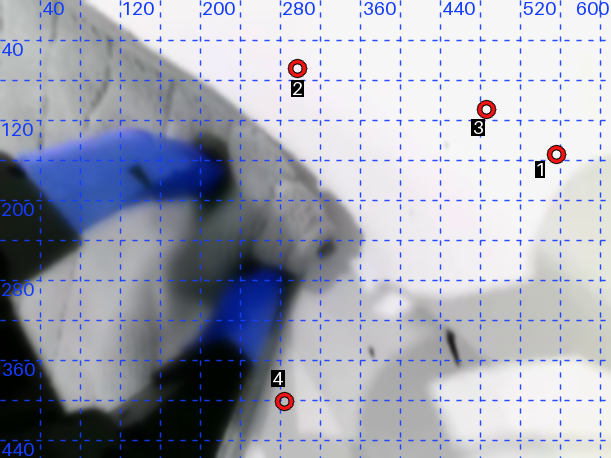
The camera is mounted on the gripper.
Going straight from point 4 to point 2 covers 3.9 inches.
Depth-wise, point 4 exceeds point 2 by 1.5 inches.
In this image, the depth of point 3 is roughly 3.7 inches.
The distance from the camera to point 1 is 3.6 inches.
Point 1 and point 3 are 0.6 inches apart.
